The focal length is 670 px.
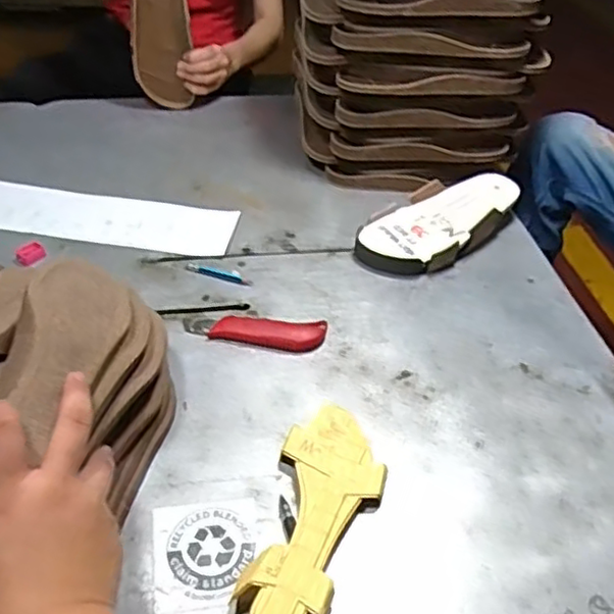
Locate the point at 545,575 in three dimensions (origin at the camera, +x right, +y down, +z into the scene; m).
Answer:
(0.195, 0.221, 0.557)

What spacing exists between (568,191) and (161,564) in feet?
2.779

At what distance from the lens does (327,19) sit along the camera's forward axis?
0.882 m

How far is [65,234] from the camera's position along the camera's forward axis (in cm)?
89.7

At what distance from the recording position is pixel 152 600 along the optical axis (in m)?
0.518

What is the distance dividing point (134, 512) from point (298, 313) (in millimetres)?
295

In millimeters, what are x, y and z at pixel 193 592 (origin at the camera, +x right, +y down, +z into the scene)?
(-89, 222, 525)

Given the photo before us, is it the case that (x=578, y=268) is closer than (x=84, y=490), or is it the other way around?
(x=84, y=490)

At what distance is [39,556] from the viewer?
408mm

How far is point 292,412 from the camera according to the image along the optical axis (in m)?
0.660

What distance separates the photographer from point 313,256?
86.3 centimetres

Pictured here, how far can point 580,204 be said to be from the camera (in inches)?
41.97

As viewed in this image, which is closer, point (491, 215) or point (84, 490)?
point (84, 490)

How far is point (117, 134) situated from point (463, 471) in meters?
0.718

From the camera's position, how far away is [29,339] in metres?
0.526

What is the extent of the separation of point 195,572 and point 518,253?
0.590 meters

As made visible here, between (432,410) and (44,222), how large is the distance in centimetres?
56.9

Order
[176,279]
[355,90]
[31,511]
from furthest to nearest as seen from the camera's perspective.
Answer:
1. [355,90]
2. [176,279]
3. [31,511]

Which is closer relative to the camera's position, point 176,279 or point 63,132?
point 176,279

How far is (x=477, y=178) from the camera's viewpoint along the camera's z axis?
3.082 ft

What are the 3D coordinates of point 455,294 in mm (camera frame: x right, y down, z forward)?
(181, -16, 823)

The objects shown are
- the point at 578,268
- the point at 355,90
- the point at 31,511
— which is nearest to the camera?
the point at 31,511
